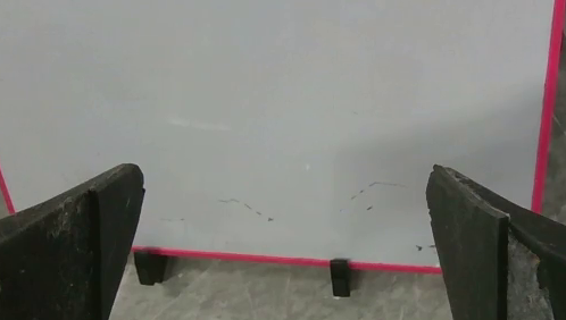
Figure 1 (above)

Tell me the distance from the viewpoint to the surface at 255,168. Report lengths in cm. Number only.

35.6

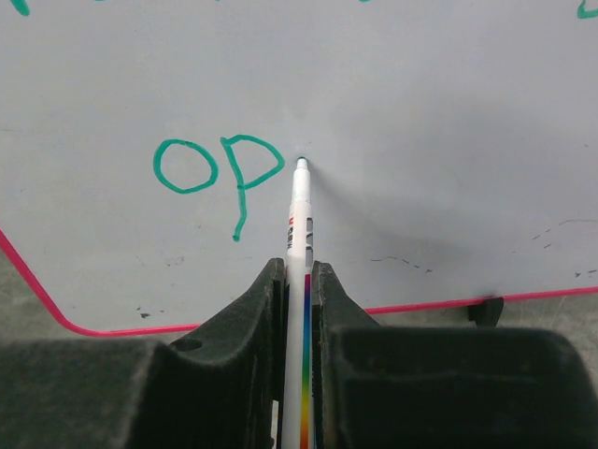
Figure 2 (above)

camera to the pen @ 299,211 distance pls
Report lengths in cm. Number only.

16.3

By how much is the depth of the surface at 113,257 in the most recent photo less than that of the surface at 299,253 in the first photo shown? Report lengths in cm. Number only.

15.0

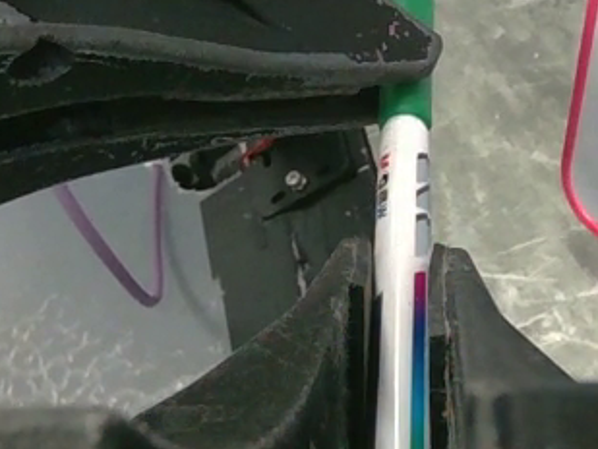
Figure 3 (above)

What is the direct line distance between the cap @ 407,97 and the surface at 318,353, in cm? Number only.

8.2

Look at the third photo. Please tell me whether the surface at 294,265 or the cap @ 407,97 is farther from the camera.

surface at 294,265

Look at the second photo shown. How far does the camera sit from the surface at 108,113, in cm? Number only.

17.6

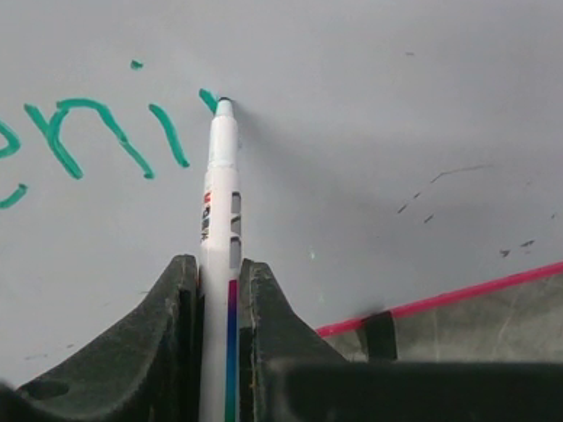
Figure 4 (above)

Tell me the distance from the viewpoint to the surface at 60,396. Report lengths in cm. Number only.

7.5

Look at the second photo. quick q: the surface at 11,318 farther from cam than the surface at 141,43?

Yes

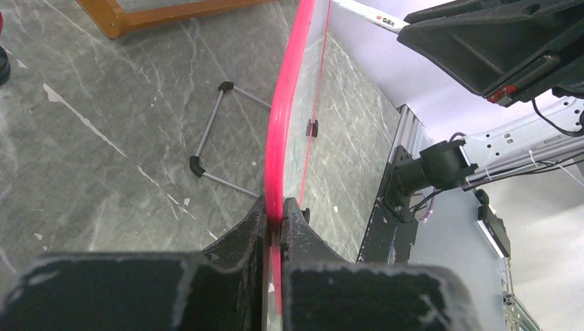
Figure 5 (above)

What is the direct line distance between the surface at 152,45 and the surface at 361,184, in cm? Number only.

40.4

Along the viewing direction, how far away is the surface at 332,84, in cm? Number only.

63.0

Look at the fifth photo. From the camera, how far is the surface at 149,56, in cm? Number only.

37.0

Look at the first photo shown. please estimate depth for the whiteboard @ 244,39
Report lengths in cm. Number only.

31.1

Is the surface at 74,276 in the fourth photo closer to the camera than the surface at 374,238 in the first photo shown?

Yes

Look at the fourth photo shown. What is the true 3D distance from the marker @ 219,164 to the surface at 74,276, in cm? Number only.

8.9

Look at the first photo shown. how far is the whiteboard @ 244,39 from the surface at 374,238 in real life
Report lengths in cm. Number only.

16.9

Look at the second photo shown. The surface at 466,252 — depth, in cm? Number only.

25.1

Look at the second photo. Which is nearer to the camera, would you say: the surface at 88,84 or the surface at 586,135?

surface at 88,84

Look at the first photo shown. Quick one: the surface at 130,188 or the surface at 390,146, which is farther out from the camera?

surface at 390,146

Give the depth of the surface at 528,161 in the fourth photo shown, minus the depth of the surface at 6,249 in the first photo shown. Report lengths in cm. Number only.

13.6

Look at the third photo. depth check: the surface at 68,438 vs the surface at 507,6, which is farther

surface at 507,6

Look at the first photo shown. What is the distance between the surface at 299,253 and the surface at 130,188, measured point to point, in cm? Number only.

24.8

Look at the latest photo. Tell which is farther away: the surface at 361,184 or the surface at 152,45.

surface at 361,184

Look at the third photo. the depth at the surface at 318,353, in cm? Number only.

9.9

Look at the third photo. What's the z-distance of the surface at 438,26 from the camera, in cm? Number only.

53.7

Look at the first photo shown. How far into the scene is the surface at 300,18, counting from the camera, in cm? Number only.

29.7

